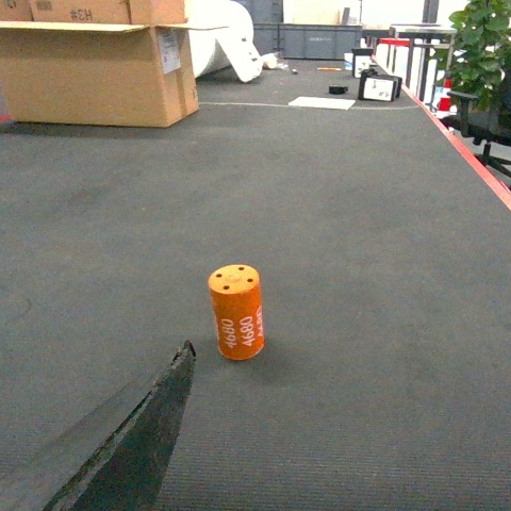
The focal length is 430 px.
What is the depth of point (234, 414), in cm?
35.5
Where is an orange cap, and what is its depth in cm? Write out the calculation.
Location: (235, 282)
Edges: (232, 265), (243, 359)
Span in the image = sqrt((243 - 232)^2 + (359 - 265)^2) = 95 px
Real span ≈ 9.0 cm
Depth = focal length * real span / span in the image = 430 * 9.0 / 95 = 40.7 cm
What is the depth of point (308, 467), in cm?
31.9
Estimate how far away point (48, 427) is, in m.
0.34
